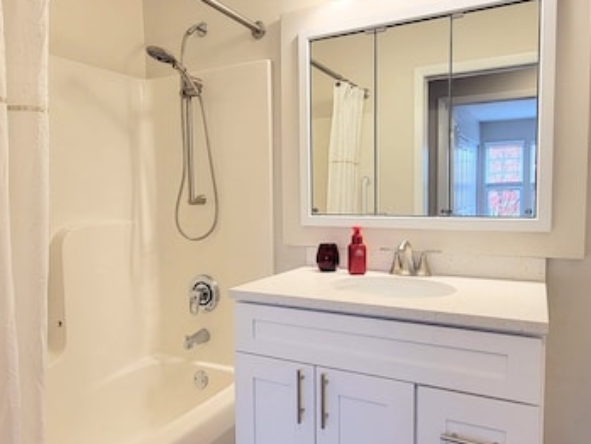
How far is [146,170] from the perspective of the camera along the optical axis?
2.24 m

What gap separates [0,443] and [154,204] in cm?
130

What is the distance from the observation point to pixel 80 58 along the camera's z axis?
2.04 metres

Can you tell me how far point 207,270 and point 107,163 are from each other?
0.66m

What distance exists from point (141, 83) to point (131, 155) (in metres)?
0.36

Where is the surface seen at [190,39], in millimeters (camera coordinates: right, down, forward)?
(-474, -844, 2119)

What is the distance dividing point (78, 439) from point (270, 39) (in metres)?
1.81

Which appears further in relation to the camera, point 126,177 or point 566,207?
point 126,177

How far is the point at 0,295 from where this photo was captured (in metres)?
1.13

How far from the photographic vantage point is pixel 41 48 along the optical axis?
1.26 metres

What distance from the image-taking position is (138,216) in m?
2.21

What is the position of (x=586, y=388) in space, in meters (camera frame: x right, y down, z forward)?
(0.96, 0.55, 1.35)

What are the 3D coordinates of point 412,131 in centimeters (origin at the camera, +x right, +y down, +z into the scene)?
(44, -34, 162)

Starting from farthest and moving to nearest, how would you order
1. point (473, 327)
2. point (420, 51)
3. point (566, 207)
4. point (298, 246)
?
point (298, 246)
point (420, 51)
point (566, 207)
point (473, 327)

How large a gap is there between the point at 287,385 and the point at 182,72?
1435 mm

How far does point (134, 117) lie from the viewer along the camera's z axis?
7.24 feet

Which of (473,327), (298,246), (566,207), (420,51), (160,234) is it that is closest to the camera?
(473,327)

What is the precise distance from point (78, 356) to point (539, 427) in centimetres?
173

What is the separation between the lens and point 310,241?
1863 mm

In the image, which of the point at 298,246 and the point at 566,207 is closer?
the point at 566,207

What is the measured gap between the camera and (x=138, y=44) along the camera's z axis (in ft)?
7.41

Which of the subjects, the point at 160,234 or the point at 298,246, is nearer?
the point at 298,246

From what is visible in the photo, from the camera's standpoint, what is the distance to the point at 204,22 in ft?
6.80
